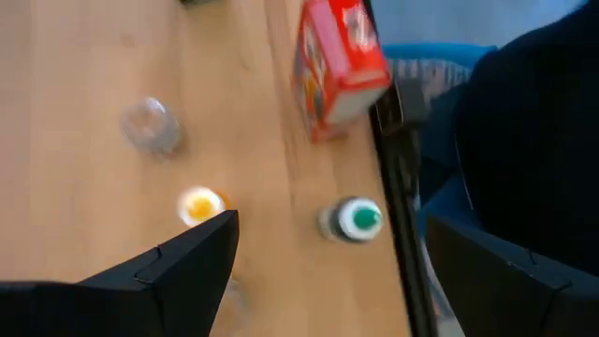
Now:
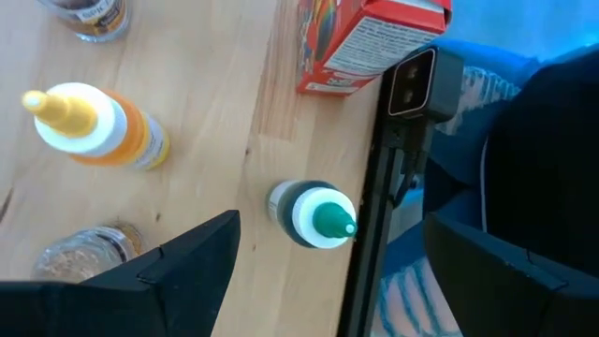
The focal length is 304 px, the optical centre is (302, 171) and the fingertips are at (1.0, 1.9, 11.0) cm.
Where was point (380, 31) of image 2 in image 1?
[353, 96]
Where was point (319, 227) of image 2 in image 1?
[360, 225]
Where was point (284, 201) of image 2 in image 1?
[331, 218]
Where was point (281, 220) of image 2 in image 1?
[333, 231]
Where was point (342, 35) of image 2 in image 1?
[330, 103]
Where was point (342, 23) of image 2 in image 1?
[328, 97]
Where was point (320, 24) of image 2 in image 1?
[313, 98]
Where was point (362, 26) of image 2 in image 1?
[341, 98]
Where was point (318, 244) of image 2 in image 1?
[364, 236]
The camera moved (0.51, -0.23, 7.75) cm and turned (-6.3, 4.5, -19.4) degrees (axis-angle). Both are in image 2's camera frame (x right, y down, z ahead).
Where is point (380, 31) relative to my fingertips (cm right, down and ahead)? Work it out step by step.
In image 1: (353, 96)
Lens distortion: small
Corrected for the turn = (353, 96) rotated by (6.3, -4.5, 19.4) degrees = (358, 79)
Shift in y = 79 - 31 = 48 px
Pixels from centre = 79 - 171 = -92 px
Depth = (focal length · move down - pixels from centre · move ahead) / shift = (304 · (-0.23) - (-92) · 7.75) / 48 = (-69.92 - (-713)) / 48 = 643.08 / 48 = 13.4 cm
Right of the camera = (x - centre x) · depth / focal length = (380 - 302) · 13.4 / 304 = 3.4 cm
Down from the camera = (y - centre y) · depth / focal length = (31 - 171) · 13.4 / 304 = -6.2 cm
Offset = (right, down, depth) - fingertips = (3.4, -6.2, 13.4) - (1.0, 1.9, 11.0) = (2.4, -8.1, 2.4) cm
Between the fingers? no
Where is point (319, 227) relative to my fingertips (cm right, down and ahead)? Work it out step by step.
In image 1: (360, 225)
Lens distortion: small
Corrected for the turn = (360, 225) rotated by (6.3, -4.5, 19.4) degrees = (320, 203)
Shift in y = 203 - 227 = -24 px
Pixels from centre = 203 - 171 = 32 px
Depth = (focal length · move down - pixels from centre · move ahead) / shift = (304 · (-0.23) - 32 · 7.75) / (-24) = (-69.92 - 248) / (-24) = -317.92 / (-24) = 13.2 cm
Right of the camera = (x - centre x) · depth / focal length = (319 - 302) · 13.2 / 304 = 0.7 cm
Down from the camera = (y - centre y) · depth / focal length = (227 - 171) · 13.2 / 304 = 2.4 cm
Offset = (right, down, depth) - fingertips = (0.7, 2.4, 13.2) - (1.0, 1.9, 11.0) = (-0.3, 0.5, 2.2) cm
Between the fingers? no
